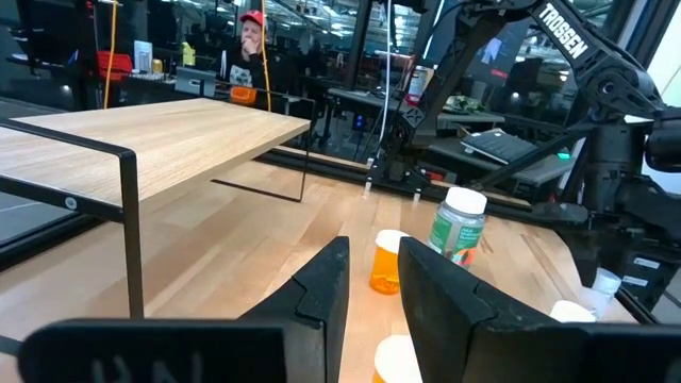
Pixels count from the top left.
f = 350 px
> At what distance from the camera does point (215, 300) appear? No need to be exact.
It's roughly 35 cm from the lens.
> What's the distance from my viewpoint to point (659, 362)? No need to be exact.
Point (659, 362) sits about 3 cm away.
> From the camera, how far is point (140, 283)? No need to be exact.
It's about 24 cm away.
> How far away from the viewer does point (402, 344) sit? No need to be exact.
Somewhere near 25 cm.
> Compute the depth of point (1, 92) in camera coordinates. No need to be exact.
Approximately 216 cm.
